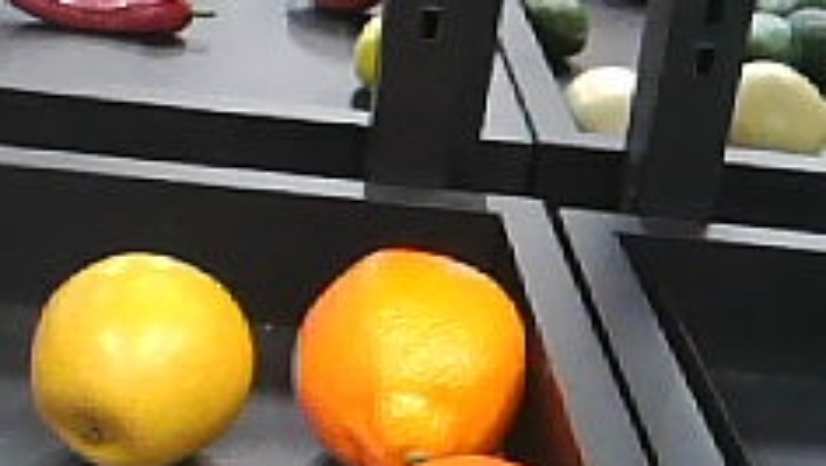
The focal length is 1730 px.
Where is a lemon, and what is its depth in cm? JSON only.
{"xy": [138, 369], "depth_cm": 64.5}
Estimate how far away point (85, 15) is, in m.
1.215
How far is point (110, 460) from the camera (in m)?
0.669
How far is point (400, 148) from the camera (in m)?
0.840
